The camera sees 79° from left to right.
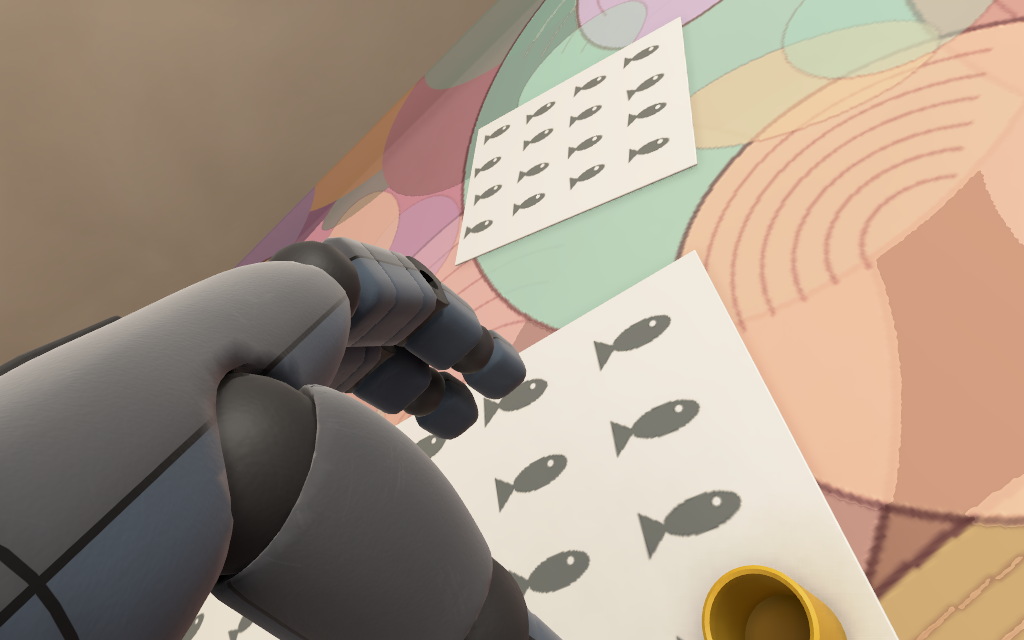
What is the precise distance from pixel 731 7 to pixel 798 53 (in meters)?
0.10

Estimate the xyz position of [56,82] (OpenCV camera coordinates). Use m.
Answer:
(-0.768, -0.400, 1.050)

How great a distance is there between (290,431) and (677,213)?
1.249 feet

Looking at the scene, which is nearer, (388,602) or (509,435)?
(388,602)

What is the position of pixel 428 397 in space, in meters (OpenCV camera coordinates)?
(-0.023, 0.021, 0.172)

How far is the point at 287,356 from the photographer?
0.270 feet

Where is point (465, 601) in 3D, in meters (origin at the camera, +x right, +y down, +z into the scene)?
(-0.006, 0.036, 0.079)

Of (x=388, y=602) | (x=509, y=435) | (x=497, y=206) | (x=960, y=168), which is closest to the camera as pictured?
(x=388, y=602)

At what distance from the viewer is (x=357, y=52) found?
1.18 metres

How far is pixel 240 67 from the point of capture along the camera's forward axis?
112.7 centimetres

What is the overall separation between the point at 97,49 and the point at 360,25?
43.7 centimetres

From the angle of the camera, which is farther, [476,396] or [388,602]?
[476,396]

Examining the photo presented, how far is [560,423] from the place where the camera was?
384mm

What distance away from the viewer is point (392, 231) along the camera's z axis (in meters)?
0.65

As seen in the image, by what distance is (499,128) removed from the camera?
0.61 m

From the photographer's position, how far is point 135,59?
106.7 cm

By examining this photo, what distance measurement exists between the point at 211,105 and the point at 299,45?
7.76 inches

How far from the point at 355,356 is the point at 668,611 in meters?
0.22

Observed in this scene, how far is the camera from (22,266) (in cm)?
120.4

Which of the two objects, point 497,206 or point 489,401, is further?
point 497,206

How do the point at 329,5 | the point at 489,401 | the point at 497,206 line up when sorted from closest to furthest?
the point at 489,401
the point at 497,206
the point at 329,5

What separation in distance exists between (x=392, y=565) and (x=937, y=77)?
40.7 cm

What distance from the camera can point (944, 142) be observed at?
0.33 meters
